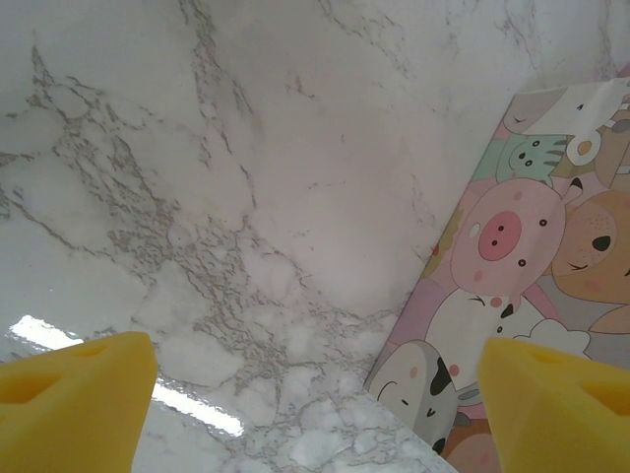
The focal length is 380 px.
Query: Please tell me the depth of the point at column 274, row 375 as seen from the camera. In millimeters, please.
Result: 194 millimeters
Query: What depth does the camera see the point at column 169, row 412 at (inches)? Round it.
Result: 7 inches
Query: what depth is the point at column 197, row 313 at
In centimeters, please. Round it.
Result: 17 centimeters
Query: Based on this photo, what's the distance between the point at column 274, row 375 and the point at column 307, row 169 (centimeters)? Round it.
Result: 10 centimeters
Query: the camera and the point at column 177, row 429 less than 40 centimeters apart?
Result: yes
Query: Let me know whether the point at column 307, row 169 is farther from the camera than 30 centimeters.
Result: no
